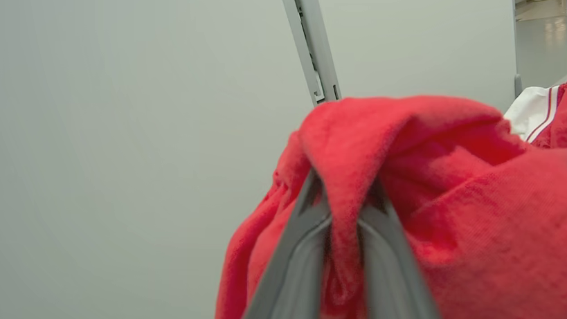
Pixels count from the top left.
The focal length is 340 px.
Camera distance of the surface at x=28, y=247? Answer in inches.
20.4 in
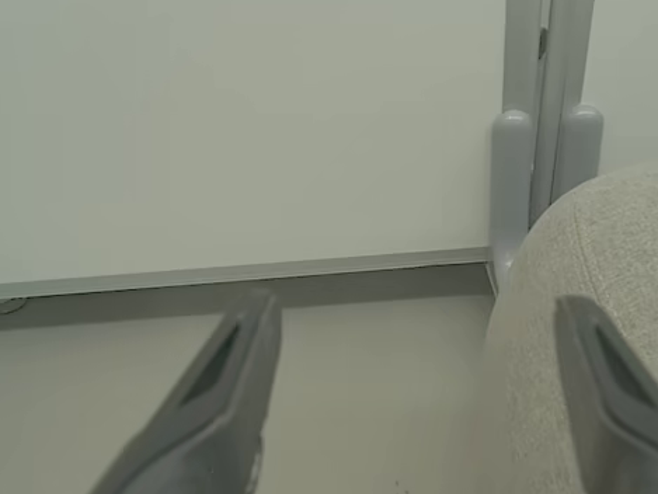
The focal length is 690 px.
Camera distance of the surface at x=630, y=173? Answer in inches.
14.1 in
